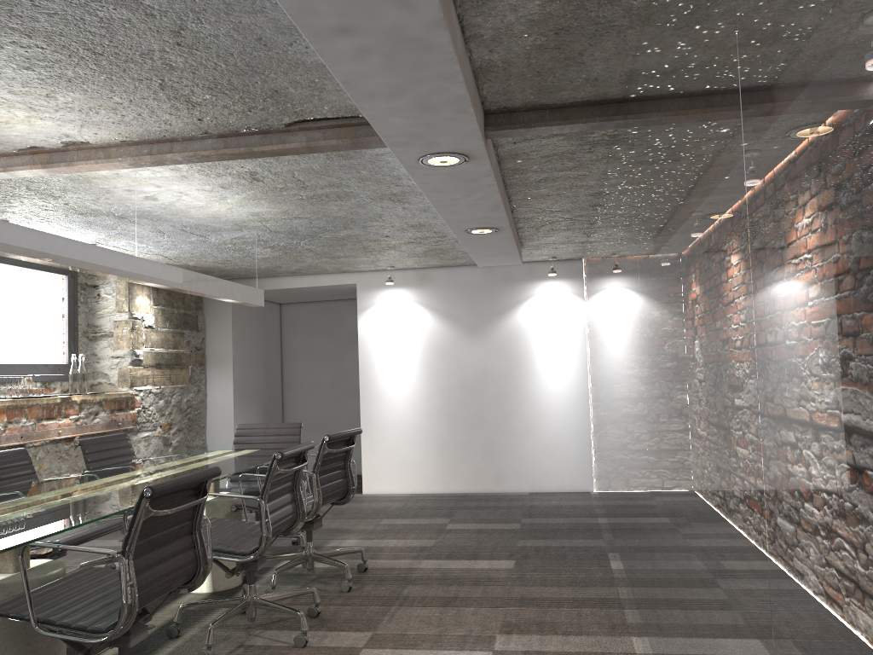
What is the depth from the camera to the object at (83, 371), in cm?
569.6
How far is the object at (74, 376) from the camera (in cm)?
560.4
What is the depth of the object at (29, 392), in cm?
520.3
